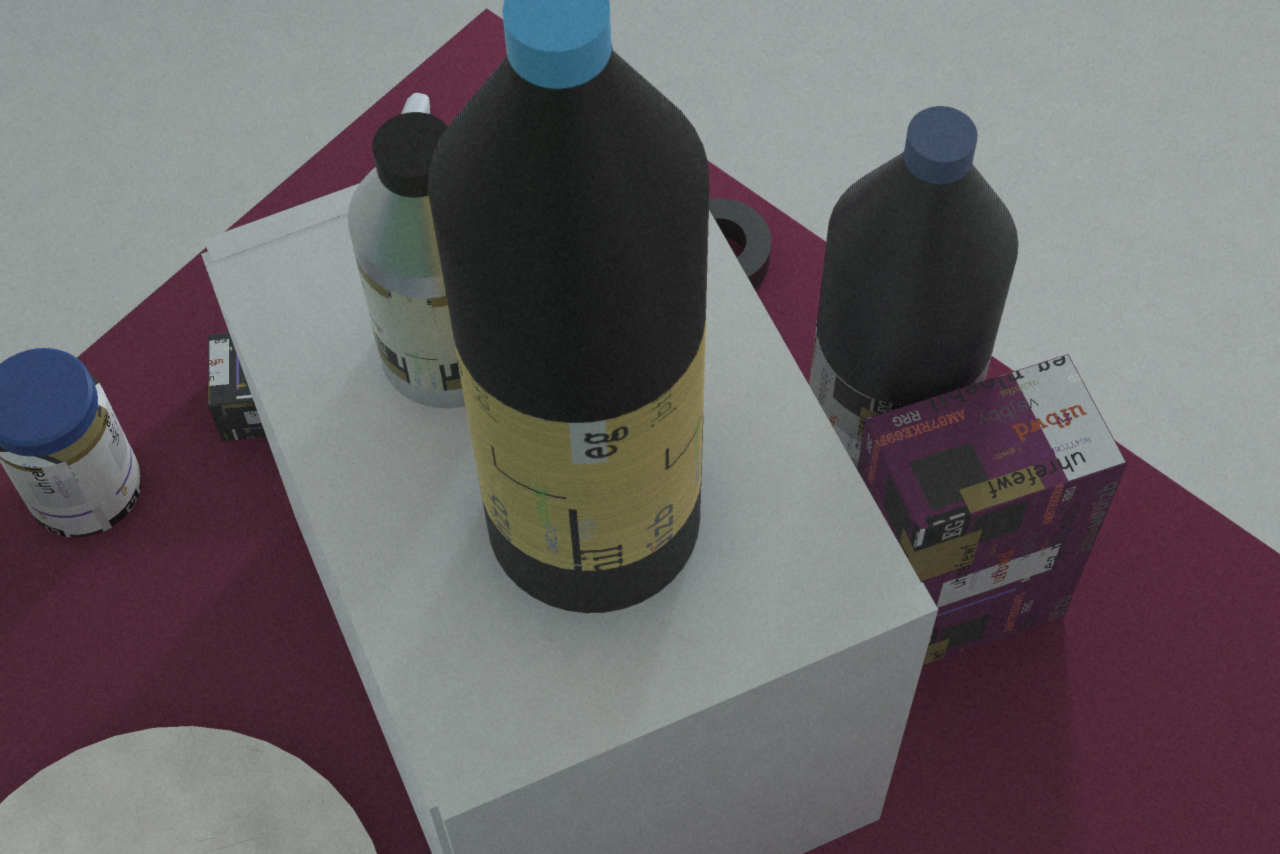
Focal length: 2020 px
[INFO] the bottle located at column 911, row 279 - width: 8.4 centimetres
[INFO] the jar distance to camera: 104.0 centimetres
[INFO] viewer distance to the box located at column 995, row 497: 93.1 centimetres
